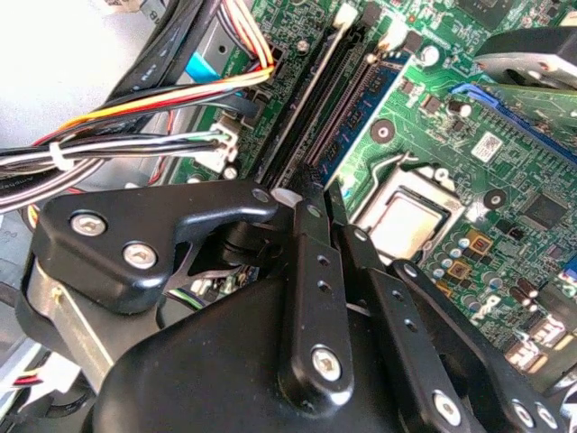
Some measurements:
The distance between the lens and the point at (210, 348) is 6.7cm.
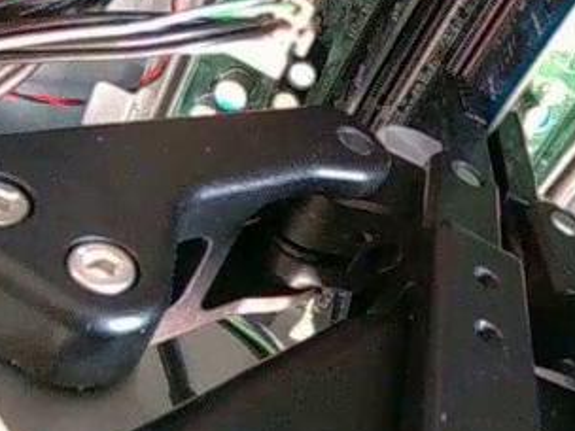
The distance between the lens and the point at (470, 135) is 14.1cm.
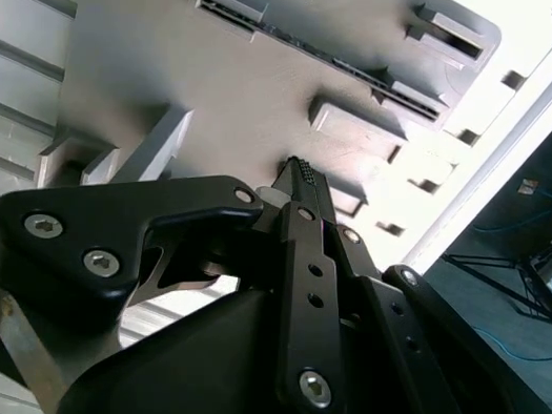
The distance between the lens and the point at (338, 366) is 7.2cm.
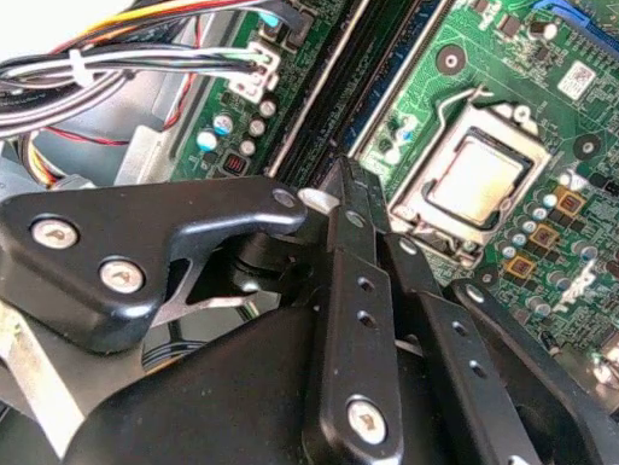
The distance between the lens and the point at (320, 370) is 7.2cm.
